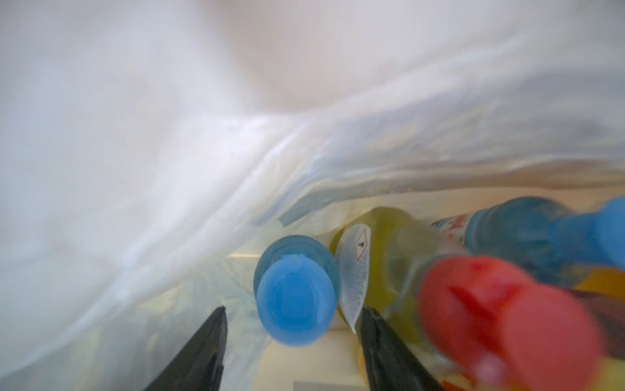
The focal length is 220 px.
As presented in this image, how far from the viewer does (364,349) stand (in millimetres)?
94

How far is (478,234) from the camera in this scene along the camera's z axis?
0.14 meters

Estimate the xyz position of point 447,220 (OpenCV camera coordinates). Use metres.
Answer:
(0.113, 0.018, 0.165)

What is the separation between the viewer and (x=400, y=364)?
0.207 feet

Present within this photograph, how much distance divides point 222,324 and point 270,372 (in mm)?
166

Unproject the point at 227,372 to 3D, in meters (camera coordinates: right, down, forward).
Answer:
(-0.065, 0.150, 0.199)

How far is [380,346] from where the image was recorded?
77 millimetres

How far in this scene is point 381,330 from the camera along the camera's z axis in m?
0.08

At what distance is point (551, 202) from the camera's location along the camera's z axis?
0.11m

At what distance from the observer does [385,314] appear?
4.00 inches

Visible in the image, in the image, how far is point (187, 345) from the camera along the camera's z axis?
0.07 meters

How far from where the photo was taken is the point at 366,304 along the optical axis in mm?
115

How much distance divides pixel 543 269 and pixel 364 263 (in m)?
0.09

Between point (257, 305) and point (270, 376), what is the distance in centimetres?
18.1

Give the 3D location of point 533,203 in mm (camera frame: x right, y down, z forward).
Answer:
(129, 4, 119)
